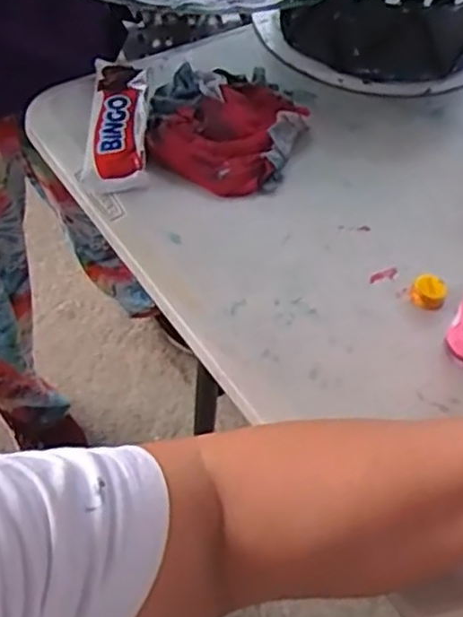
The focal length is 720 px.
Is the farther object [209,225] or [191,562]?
[209,225]

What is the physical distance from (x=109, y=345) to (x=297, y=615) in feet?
1.708

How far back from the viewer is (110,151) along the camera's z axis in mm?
539

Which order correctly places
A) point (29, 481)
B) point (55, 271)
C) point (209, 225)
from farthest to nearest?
point (55, 271) → point (209, 225) → point (29, 481)

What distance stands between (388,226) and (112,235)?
0.206 m

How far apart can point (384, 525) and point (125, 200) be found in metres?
0.296

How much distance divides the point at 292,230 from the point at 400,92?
21.7 cm

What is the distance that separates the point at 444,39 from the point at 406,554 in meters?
0.447

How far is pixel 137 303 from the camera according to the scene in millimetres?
1201

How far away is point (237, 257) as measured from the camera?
0.501m

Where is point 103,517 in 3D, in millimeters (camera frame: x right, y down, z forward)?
(-53, 85, 315)

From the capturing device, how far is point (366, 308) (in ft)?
1.600

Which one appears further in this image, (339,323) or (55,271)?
(55,271)

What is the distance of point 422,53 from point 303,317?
0.303 meters

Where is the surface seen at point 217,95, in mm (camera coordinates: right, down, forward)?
(-12, -183, 595)

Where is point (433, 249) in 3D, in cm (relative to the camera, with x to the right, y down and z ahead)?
(14.8, -4.4, 52.2)

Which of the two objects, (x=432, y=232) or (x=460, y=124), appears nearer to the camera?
(x=432, y=232)

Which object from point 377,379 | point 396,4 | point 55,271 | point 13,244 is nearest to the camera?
point 377,379

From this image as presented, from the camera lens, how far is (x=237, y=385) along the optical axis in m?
0.453

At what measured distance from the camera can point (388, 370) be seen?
17.86 inches

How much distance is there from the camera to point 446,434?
1.174 ft

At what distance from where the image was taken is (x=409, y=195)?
1.835 feet

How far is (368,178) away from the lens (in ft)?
1.864
